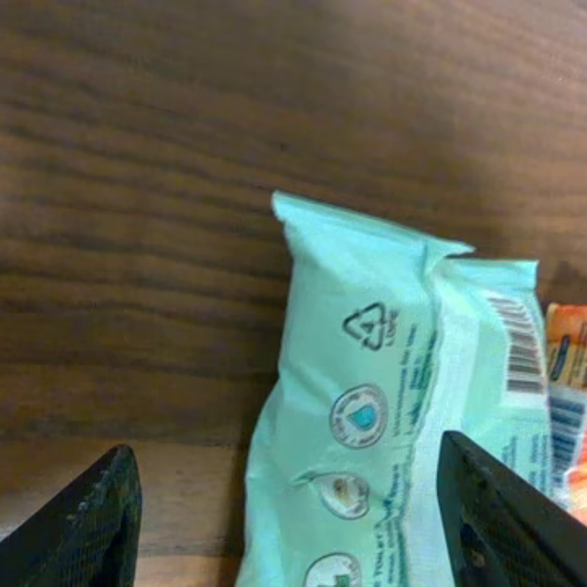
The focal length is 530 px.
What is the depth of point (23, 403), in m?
0.101
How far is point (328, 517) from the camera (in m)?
0.103
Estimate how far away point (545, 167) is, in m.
0.170
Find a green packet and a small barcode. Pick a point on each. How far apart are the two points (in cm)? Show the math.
Green packet: at (413, 359), depth ≈ 10.8 cm
Small barcode: at (525, 380), depth ≈ 12.5 cm
Difference in the image plane ≈ 3.2 cm
Depth difference = 12.5 - 10.8 = 1.7 cm
Total distance = √(difference in the image plane² + depth difference²) = √(3.2² + 1.7²) = 3.6 cm
